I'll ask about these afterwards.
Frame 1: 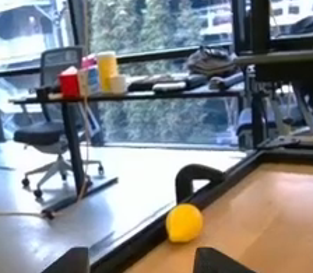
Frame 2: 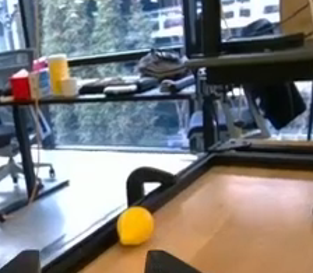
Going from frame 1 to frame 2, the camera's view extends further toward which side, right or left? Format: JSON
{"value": "right"}
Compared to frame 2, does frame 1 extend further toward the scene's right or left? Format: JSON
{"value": "left"}
